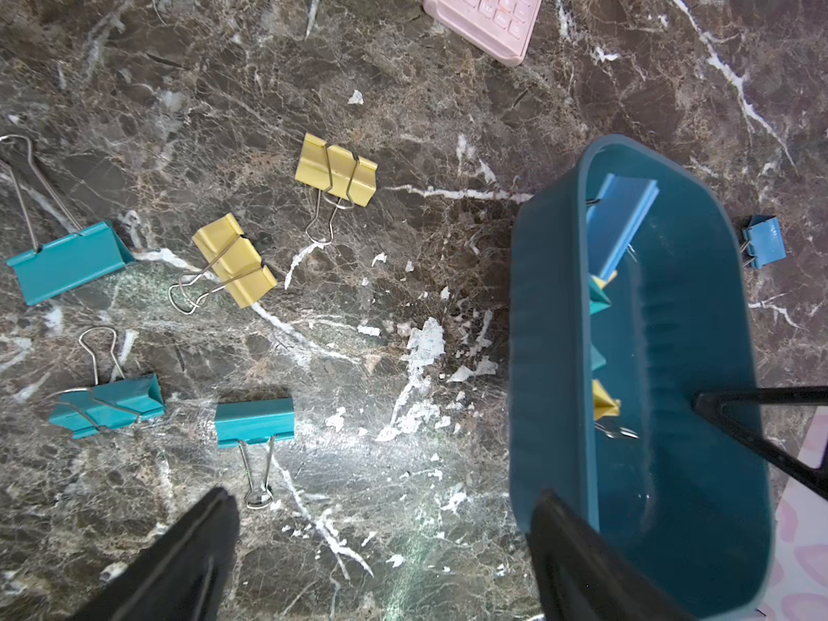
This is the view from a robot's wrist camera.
Are the gripper fingertips closer than 100 millimeters to the teal clip located at (79, 257)?
no
Are the gripper fingertips closer than 200 millimeters to the yellow binder clip located at (245, 277)?
yes
